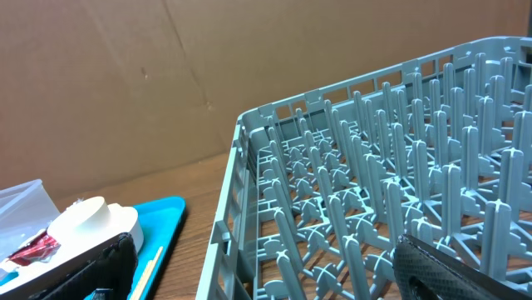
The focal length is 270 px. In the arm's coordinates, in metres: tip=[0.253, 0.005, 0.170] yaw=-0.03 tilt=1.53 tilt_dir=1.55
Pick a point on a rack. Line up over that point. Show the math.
Rack: pixel (375, 200)
Where the gripper would land: below the picture
Error right in the picture: about 0.086 m
Error up in the picture: about 0.182 m
Picture right, in the arm's axes = (cos(yaw), sin(yaw)) = (cos(-0.03), sin(-0.03)) = (1.000, -0.030)
Picture up, in the arm's axes = (-sin(yaw), cos(yaw)) = (0.030, 1.000)
Move = error right * picture right + error up * picture up = 0.086 * (1.000, -0.030) + 0.182 * (0.030, 1.000) = (0.091, 0.179) m
Goal = tip + move = (0.253, 0.005) + (0.091, 0.179) = (0.344, 0.184) m
Distance to move = sqrt(0.091^2 + 0.179^2) = 0.201 m
Lined up already (within 0.02 m)? 0.201 >= 0.02, so no
